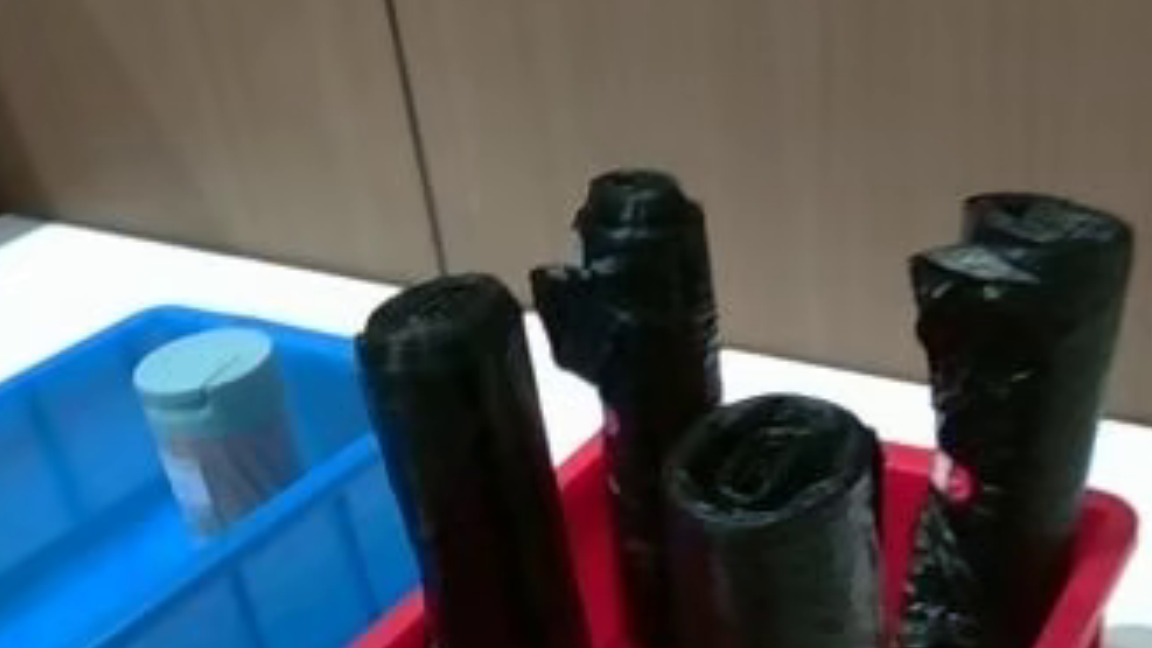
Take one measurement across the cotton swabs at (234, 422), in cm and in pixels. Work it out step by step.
Real size ≈ 4.6 cm
Opposite edges: (159, 448), (285, 406)
Size in pixels = √((285 - 159)² + (448 - 406)²) = 133 px
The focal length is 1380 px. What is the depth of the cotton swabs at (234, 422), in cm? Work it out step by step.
Distance from the camera = focal length × real size / size in pixels = 1380 × 4.6 / 133 = 47.7 cm
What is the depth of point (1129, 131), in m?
0.528
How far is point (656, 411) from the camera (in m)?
0.417
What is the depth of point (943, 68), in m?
0.553
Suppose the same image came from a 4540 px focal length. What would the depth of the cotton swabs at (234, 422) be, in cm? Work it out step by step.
Distance from the camera = focal length × real size / size in pixels = 4540 × 4.6 / 133 = 157.0 cm
